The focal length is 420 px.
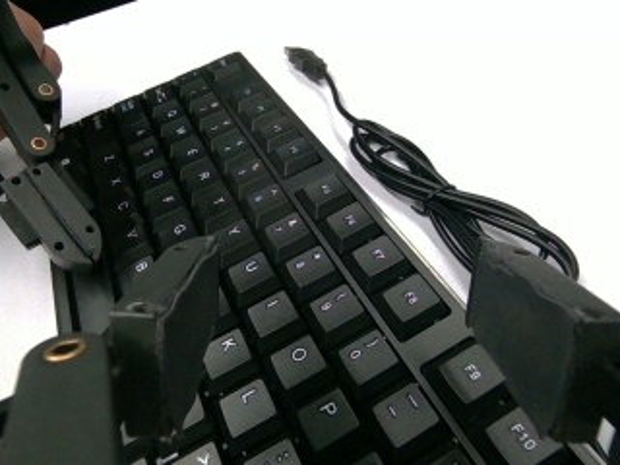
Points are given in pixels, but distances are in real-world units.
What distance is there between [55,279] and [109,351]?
0.130m

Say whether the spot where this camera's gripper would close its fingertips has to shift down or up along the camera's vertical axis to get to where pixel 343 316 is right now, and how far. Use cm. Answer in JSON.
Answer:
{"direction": "down", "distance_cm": 2.0}

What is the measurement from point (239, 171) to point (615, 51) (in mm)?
219

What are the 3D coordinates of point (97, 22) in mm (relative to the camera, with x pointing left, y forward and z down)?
(180, 352, -179)

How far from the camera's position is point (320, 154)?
0.187 meters

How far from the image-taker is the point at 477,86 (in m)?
0.232

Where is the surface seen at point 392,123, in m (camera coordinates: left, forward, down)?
(-0.043, 0.223, -0.058)

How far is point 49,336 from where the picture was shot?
0.557 feet

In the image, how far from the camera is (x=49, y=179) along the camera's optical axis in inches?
5.92

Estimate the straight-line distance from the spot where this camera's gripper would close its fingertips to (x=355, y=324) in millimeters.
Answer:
32

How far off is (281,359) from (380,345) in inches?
1.20

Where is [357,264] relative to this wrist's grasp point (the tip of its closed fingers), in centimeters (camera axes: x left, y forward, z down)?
(-1.0, 3.3, 0.4)

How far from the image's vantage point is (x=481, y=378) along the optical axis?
116 mm

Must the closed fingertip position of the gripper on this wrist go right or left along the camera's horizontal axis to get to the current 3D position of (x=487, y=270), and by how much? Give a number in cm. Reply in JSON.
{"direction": "right", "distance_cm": 3.0}

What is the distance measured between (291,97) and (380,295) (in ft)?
0.508

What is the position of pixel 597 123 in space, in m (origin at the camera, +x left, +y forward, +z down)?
(-0.138, 0.203, -0.053)

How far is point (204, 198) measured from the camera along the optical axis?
179 millimetres

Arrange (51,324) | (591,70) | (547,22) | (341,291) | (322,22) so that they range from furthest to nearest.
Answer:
(322,22) → (547,22) → (591,70) → (51,324) → (341,291)

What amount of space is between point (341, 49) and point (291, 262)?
0.597 ft

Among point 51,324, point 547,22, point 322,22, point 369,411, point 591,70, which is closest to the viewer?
point 369,411

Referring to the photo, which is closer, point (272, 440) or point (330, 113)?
point (272, 440)

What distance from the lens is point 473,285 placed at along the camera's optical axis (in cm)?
9.3

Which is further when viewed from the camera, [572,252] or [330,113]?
[330,113]

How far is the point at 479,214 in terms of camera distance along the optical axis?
16.7 centimetres

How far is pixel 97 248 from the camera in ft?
0.506

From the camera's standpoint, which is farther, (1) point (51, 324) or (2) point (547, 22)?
(2) point (547, 22)
